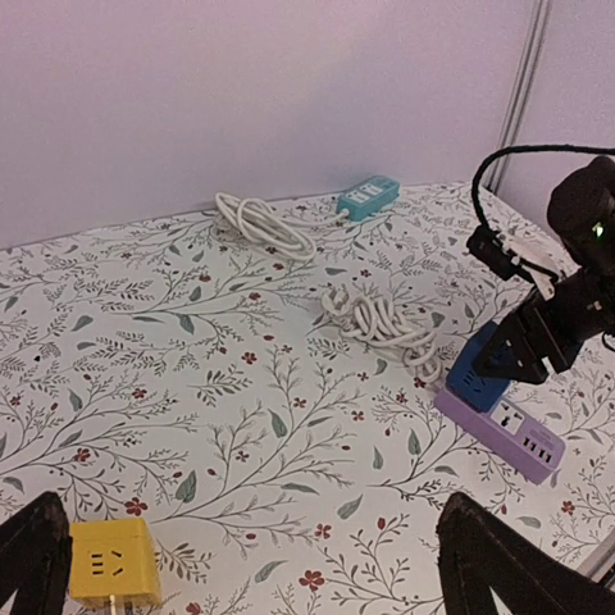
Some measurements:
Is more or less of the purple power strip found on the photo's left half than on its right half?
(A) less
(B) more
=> A
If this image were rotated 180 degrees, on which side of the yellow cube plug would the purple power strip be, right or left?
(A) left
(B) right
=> A
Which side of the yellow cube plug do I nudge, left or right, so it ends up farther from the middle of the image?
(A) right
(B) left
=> A
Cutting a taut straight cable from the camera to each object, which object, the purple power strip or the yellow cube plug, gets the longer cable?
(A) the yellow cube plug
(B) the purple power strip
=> B
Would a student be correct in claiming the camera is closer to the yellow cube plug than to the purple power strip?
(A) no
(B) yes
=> B
